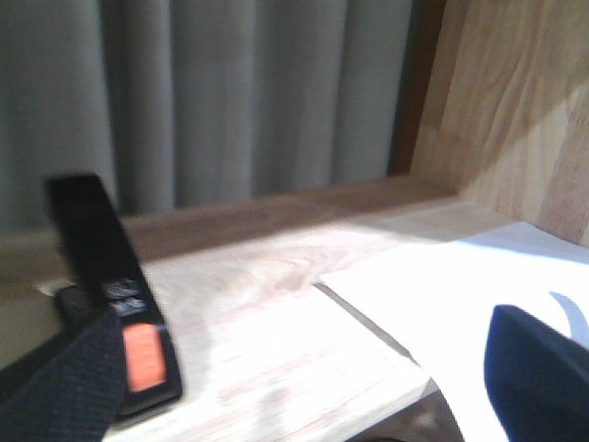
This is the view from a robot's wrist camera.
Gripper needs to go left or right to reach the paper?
Right.
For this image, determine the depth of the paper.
15.2 inches.
